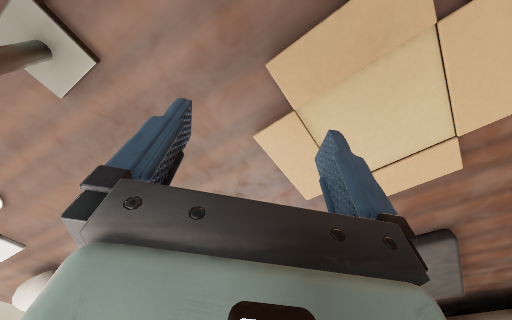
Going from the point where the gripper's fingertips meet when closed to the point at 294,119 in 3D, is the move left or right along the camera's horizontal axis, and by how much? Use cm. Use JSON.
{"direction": "right", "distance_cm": 3.6}

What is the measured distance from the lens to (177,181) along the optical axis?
0.27 m

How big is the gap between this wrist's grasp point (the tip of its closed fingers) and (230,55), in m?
0.08

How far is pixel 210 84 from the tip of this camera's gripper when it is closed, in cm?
7.7

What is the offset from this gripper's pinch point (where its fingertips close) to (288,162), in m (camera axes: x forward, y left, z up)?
(0.086, -0.035, -0.023)

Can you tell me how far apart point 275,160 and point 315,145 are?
4.6 cm

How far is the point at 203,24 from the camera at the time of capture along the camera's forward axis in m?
0.16

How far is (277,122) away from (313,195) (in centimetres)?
11.6

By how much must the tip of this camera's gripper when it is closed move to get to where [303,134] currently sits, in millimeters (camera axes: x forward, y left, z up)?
(63, -47, 6)

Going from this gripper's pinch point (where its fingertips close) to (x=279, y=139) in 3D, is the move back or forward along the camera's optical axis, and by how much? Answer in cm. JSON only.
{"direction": "forward", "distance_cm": 6.8}

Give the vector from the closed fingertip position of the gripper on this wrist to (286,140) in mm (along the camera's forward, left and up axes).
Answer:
(68, -30, 0)

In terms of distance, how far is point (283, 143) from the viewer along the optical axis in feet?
0.73

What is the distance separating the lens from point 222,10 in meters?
0.16

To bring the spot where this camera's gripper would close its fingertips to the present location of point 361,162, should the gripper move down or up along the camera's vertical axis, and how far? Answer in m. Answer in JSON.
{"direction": "down", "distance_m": 0.022}

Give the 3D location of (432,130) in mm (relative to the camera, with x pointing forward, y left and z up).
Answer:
(212, -177, 30)

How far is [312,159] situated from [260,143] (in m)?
0.06

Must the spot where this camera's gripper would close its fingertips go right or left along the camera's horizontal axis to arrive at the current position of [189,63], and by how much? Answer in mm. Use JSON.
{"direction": "left", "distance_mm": 59}

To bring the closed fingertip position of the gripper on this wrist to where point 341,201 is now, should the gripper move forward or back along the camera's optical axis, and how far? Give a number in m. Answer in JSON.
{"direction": "back", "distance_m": 0.037}

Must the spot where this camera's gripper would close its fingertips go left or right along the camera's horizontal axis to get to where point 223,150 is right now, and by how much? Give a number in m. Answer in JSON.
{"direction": "left", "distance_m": 0.039}

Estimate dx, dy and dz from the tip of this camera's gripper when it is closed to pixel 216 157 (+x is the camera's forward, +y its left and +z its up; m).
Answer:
(0.092, 0.048, -0.017)
